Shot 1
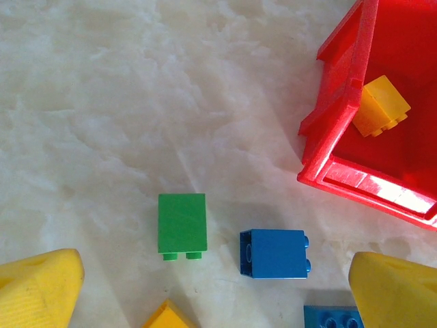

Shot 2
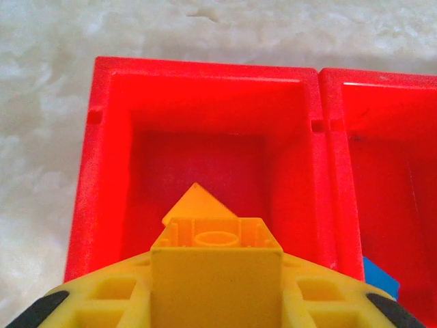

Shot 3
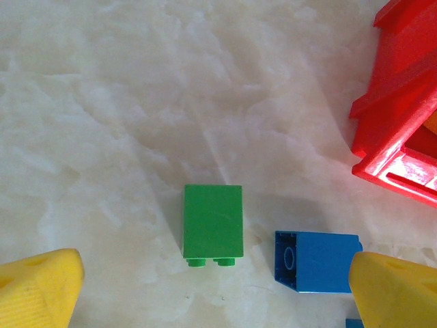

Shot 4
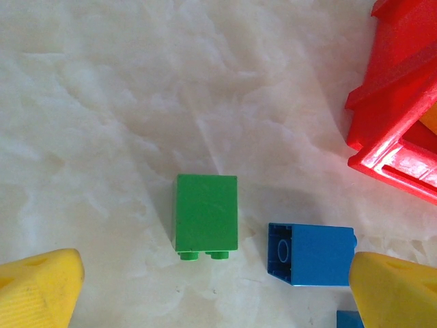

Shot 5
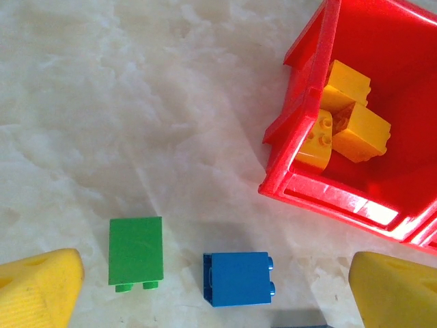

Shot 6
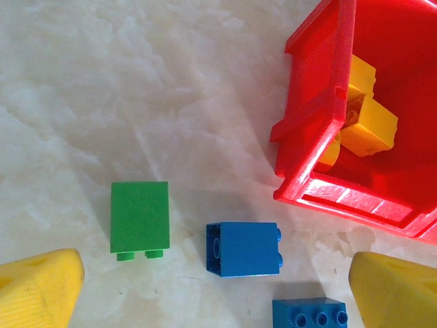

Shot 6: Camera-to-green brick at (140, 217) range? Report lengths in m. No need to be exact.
0.15 m

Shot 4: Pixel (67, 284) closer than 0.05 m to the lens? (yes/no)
no

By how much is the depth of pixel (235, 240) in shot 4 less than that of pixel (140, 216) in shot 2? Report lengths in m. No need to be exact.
0.06 m

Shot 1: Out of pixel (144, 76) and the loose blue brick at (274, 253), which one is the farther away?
pixel (144, 76)

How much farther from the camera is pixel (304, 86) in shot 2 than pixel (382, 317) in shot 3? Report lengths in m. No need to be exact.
0.07 m

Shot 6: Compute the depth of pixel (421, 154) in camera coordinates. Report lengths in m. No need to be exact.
0.21 m

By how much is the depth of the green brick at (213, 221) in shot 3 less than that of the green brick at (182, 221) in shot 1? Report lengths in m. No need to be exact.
0.03 m

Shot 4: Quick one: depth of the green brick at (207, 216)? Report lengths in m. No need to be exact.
0.13 m

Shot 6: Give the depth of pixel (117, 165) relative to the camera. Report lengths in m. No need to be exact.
0.18 m

